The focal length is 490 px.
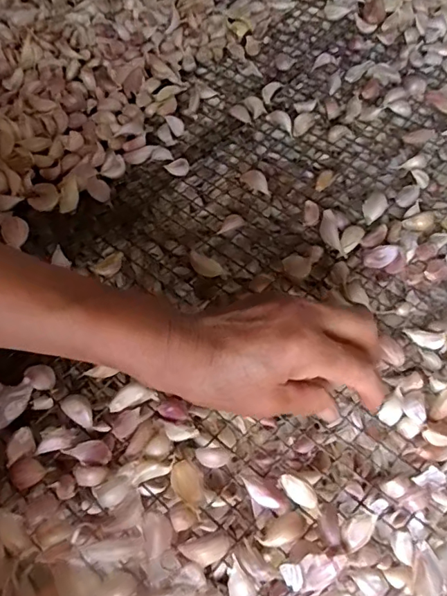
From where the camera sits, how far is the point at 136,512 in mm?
291

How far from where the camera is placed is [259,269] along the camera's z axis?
402 millimetres

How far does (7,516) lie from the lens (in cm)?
29.0

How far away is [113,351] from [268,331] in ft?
0.287

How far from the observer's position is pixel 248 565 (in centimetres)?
28.0

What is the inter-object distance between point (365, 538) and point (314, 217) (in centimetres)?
23.8

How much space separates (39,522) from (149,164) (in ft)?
1.007

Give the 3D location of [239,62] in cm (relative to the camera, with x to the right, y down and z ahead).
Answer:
(1.6, -24.9, 51.3)

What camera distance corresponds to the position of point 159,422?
12.62 inches

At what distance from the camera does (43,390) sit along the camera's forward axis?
33.4 cm

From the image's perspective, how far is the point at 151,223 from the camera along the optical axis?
43.0cm

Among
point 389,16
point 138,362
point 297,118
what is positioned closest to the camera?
point 138,362

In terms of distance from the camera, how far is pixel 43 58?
1.571ft

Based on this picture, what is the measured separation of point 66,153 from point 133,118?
7.5 centimetres

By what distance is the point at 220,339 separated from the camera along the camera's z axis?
0.275 m

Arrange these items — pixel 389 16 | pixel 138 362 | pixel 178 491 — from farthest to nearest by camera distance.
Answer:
pixel 389 16 → pixel 178 491 → pixel 138 362

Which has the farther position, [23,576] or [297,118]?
[297,118]

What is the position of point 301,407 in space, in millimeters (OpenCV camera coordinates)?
(47, 66, 297)

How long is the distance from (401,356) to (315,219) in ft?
0.431

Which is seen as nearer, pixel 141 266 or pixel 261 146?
pixel 141 266

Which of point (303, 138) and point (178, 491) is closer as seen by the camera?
point (178, 491)

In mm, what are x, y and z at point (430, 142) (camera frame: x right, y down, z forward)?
(189, -142, 451)

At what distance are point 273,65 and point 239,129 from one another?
0.308ft
